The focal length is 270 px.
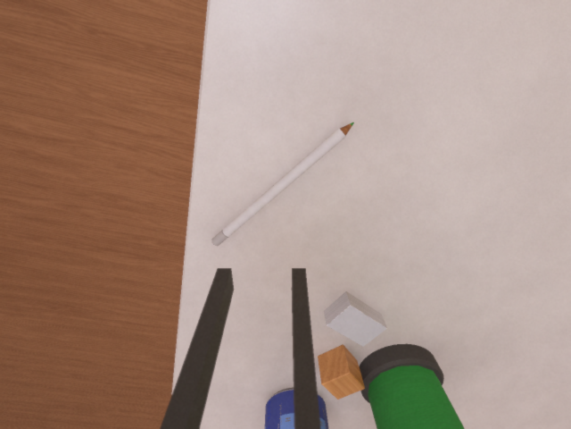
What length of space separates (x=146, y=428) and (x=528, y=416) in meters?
2.26

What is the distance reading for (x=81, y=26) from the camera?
815 mm

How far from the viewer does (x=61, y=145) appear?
0.97 m

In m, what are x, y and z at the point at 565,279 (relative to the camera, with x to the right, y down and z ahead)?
(0.264, 0.061, 0.251)

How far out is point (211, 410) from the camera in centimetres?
33.6

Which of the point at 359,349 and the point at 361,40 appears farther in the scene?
the point at 359,349

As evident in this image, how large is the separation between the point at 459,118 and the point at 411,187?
0.182ft

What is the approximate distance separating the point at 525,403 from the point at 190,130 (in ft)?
3.43

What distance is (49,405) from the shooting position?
65.69 inches

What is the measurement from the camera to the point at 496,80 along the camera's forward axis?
0.576ft

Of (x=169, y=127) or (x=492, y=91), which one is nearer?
(x=492, y=91)

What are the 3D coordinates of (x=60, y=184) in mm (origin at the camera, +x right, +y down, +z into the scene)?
(-877, -116, 1036)

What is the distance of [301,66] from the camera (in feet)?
0.56

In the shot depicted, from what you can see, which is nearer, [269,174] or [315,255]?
[269,174]

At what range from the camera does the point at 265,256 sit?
234 millimetres

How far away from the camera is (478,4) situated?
157mm

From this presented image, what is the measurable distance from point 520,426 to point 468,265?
1.034ft
